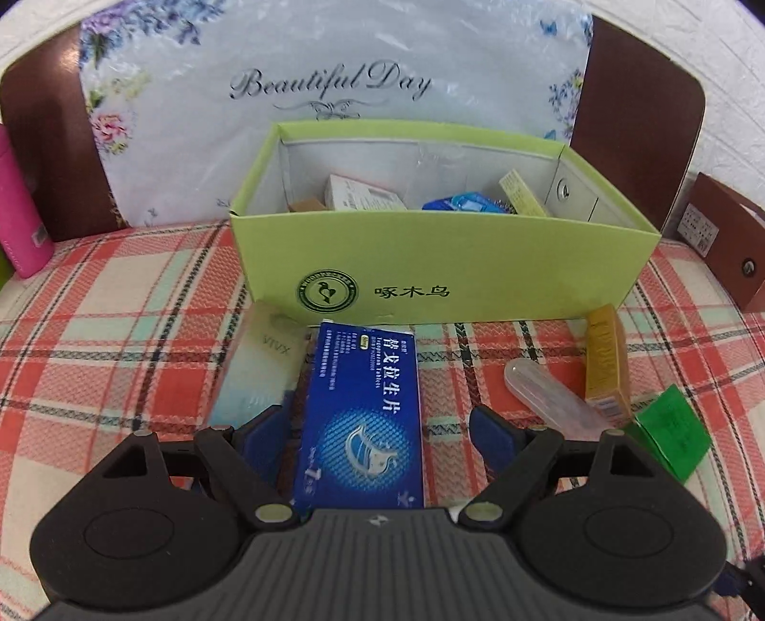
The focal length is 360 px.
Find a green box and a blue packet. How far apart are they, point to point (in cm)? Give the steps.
Green box: at (335, 266), depth: about 19.2 cm
Blue packet: at (359, 458), depth: about 14.8 cm
Gap across the image: about 9.1 cm
Depth gap = 19.2 - 14.8 = 4.4 cm
Distance = sqrt(gap across the image^2 + depth gap^2) = sqrt(9.1^2 + 4.4^2) = 10.1 cm
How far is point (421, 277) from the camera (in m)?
0.205
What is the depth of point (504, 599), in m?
0.039
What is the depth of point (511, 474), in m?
0.073
